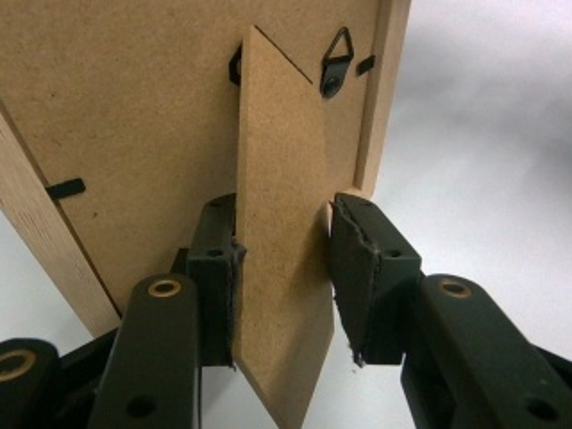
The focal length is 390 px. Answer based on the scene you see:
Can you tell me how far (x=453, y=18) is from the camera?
27.4cm

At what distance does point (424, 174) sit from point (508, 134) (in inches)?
2.50

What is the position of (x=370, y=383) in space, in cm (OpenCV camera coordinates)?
(2.9, 5.9, 13.8)

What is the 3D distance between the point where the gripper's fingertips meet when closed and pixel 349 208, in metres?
0.028

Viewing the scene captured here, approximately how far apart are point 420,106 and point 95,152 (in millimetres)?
191

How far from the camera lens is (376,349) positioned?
3.12 inches

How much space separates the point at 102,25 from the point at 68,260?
4.9 cm

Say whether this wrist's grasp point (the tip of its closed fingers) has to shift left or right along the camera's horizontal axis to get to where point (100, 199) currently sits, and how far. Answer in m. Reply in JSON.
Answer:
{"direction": "left", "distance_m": 0.038}

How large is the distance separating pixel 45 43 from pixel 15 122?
1.4cm

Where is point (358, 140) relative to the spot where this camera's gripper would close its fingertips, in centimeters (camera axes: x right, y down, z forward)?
(3.1, -3.8, 5.0)

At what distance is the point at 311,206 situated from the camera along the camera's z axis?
0.092 metres

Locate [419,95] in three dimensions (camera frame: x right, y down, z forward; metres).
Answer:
(0.074, -0.067, 0.225)

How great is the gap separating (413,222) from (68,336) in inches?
5.73

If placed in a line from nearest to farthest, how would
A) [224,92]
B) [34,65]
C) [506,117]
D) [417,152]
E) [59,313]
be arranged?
[34,65]
[224,92]
[59,313]
[417,152]
[506,117]

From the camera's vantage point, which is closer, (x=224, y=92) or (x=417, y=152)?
(x=224, y=92)

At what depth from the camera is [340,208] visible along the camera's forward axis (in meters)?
0.093

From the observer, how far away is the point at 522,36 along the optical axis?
276mm

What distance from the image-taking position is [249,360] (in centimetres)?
7.0

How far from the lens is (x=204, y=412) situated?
12.2 cm

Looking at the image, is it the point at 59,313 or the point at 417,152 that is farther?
the point at 417,152

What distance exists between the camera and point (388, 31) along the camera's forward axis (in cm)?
13.5

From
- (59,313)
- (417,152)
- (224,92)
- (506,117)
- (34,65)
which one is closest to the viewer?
(34,65)

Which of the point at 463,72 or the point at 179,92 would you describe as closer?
the point at 179,92

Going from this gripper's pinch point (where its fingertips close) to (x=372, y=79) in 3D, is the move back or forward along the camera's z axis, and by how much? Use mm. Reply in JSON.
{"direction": "forward", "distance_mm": 31}

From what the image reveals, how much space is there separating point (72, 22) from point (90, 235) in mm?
42

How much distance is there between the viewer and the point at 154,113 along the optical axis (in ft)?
0.255

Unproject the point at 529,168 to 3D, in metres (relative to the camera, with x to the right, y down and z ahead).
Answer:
(0.124, -0.023, 0.209)
